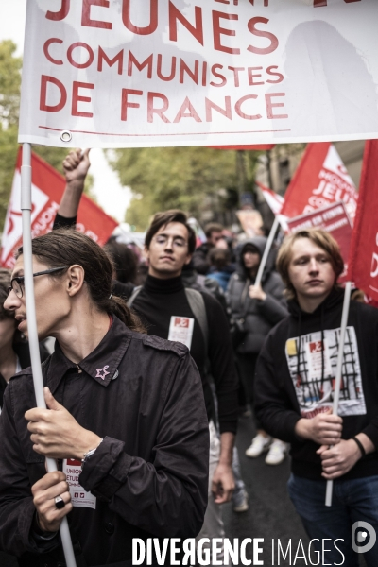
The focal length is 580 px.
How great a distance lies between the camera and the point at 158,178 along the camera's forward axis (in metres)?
34.9

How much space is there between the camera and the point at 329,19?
2031 mm

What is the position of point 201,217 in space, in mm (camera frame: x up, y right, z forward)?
(5583, 1085, 49125)

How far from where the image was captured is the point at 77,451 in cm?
157

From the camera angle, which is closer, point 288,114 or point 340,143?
point 288,114

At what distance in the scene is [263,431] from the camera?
588 centimetres

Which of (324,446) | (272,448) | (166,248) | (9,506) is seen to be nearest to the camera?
(9,506)

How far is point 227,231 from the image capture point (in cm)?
1249

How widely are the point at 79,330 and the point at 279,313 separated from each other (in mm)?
4175

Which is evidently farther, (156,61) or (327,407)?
(327,407)

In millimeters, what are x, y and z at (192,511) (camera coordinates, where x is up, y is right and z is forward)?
(-661, 10, 1675)

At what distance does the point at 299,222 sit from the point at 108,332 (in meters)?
3.40

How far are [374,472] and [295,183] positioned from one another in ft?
12.9

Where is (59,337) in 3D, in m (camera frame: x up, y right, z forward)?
(-0.17, -0.41, 1.83)

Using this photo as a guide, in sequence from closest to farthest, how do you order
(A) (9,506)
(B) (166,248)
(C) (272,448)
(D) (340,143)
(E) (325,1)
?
1. (A) (9,506)
2. (E) (325,1)
3. (B) (166,248)
4. (C) (272,448)
5. (D) (340,143)

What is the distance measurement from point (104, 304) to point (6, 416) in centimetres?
47

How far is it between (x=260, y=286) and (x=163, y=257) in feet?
9.45

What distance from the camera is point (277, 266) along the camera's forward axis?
3.22 metres

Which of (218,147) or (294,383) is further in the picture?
(294,383)

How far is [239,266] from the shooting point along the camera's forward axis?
21.5ft

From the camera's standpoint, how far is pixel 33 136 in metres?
1.78

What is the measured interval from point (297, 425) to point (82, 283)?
53.8 inches

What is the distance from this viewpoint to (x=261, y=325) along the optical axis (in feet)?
19.6
